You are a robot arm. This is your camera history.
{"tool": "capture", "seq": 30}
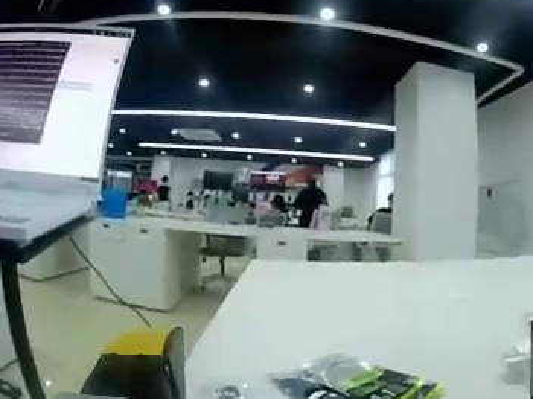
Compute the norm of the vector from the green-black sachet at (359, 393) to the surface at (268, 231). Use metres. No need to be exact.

2.5

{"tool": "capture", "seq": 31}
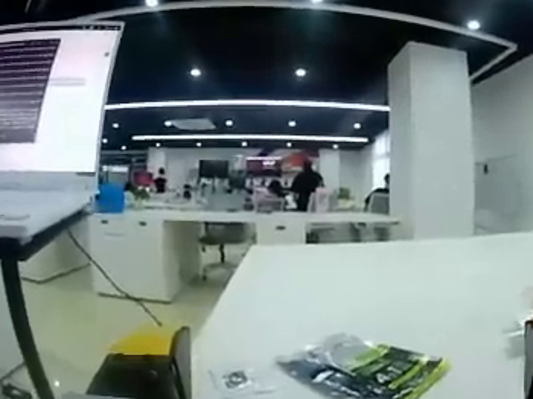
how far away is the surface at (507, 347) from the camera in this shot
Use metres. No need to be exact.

0.3

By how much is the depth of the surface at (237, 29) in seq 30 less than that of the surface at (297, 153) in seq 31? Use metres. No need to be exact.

2.2

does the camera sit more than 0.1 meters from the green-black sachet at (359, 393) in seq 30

yes

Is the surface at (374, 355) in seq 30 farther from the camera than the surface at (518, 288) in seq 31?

no

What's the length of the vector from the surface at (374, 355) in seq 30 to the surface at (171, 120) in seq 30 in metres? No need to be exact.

5.9

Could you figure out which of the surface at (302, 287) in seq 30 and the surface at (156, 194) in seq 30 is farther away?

surface at (156, 194) in seq 30

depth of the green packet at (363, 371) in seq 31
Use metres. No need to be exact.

0.3

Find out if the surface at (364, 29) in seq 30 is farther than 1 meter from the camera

yes

